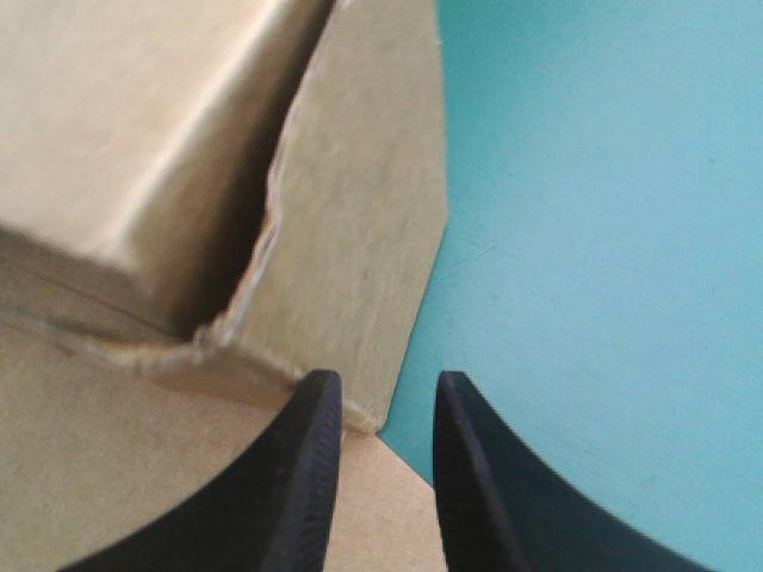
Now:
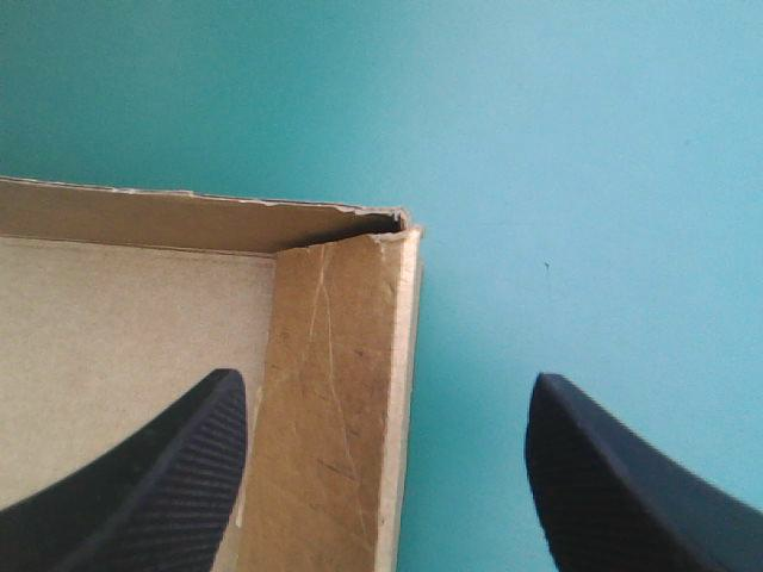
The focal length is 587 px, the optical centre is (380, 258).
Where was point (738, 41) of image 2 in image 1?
out of view
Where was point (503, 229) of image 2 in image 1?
[660, 120]
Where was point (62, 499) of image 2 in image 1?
on the gripper
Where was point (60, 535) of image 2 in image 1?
on the gripper
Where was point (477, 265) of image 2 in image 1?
[625, 145]
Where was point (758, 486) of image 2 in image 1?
out of view
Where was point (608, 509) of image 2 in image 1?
on the gripper
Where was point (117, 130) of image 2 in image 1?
out of view
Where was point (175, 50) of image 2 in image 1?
out of view
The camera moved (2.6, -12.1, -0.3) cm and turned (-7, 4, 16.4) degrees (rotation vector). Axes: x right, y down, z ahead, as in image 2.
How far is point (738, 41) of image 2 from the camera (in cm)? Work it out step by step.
In image 1: out of view, so can't triangulate
Depth: about 28.8 cm
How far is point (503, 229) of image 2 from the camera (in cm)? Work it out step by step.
In image 1: (660, 120)
Lens distortion: small
Corrected for the turn = (660, 120) rotated by (7, -4, -16.4) degrees = (562, -23)
Shift in y = -23 - 229 = -252 px
Pixels from centre = -23 - 258 = -281 px
Depth = (focal length * move down - pixels from centre * move ahead) / shift = (587 * (-12.1) - (-281) * (-0.3)) / (-252) = (-7102.7 - 84.3) / (-252) = -7187 / (-252) = 28.5 cm
